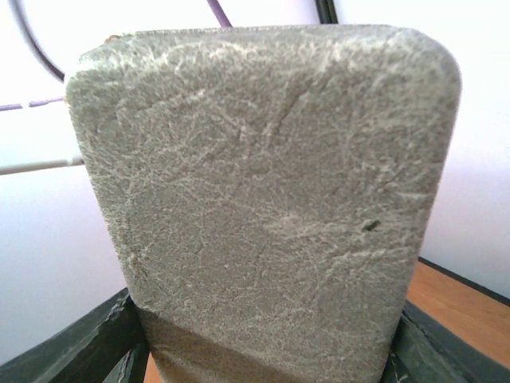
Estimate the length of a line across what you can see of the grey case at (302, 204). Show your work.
Real size ≈ 6.2 cm
Endpoints: (100, 204), (431, 204)
Apparent size = 431 − 100 = 331 px
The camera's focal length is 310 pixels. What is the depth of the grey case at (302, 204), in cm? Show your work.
Depth = focal length × real size ÷ apparent size = 310 × 6.2 ÷ 331 = 5.8 cm
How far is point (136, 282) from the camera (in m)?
0.07
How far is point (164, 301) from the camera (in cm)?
7.2
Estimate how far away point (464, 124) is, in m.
0.46
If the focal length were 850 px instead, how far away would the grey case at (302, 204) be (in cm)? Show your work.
Depth = focal length × real size ÷ apparent size = 850 × 6.2 ÷ 331 = 15.9 cm
